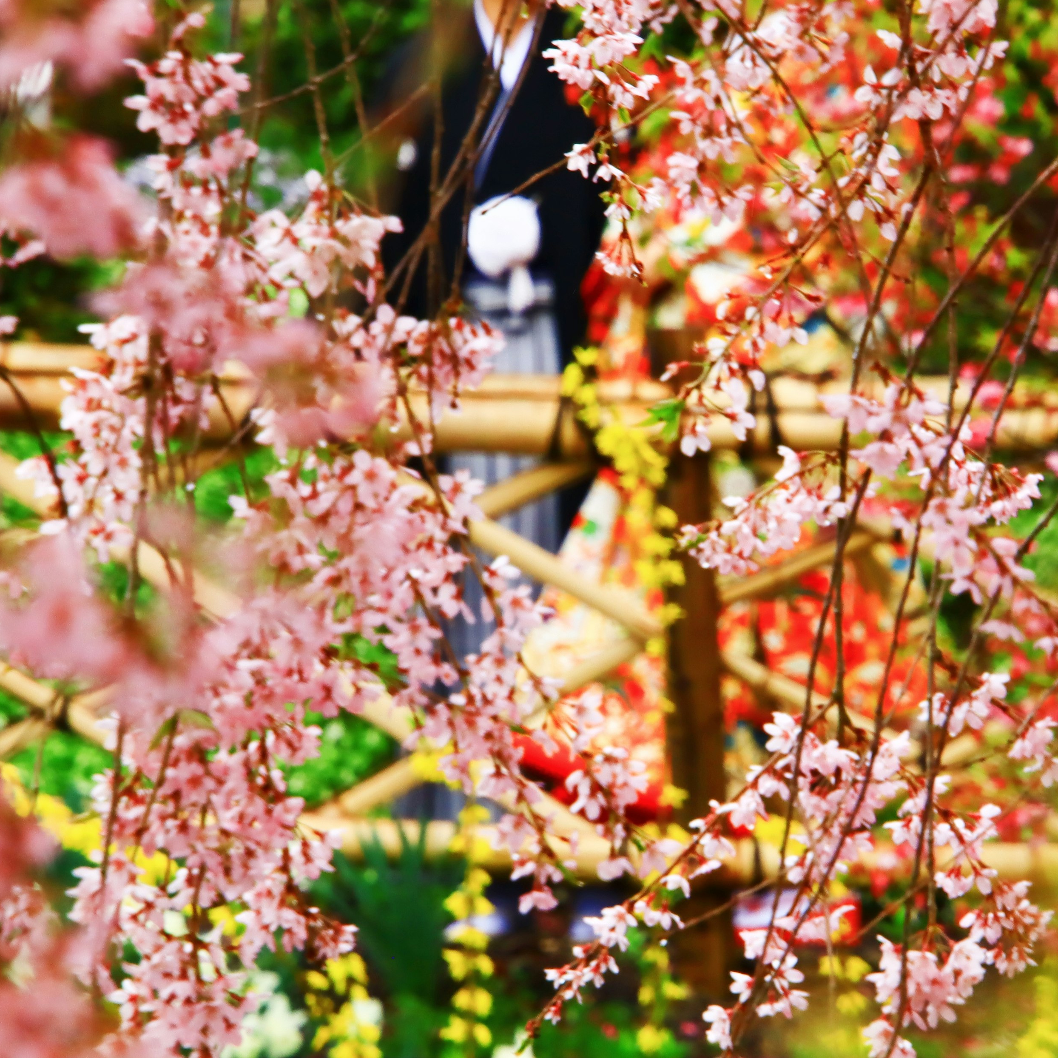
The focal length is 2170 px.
### Check whether the width of the white obi knot is under 5.6 centimeters.
no

### For the log: distance between the vertical bamboo post near x=697, y=702 and the white obi knot near x=506, y=245? A rough figure will do.
about 89 centimeters

### I'm curious how long the vertical bamboo post is. A rough figure will do.
about 91 centimeters

### Which one is less deep in the scene, the white obi knot or the horizontal bamboo rail near x=545, y=411?
the horizontal bamboo rail

